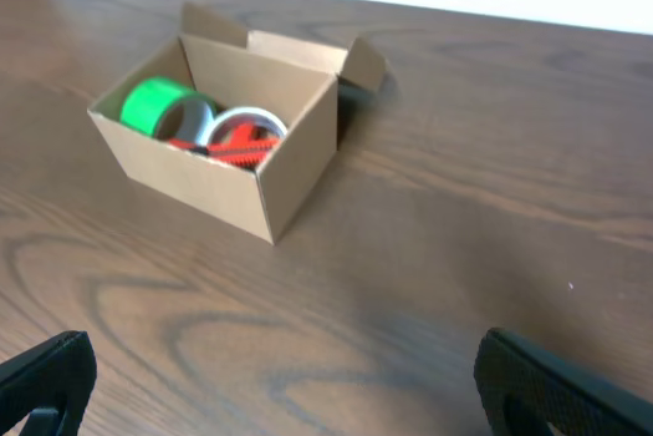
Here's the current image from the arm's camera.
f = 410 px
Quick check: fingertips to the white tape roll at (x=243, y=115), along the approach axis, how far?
33.8 cm
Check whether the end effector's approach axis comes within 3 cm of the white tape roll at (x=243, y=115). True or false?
false
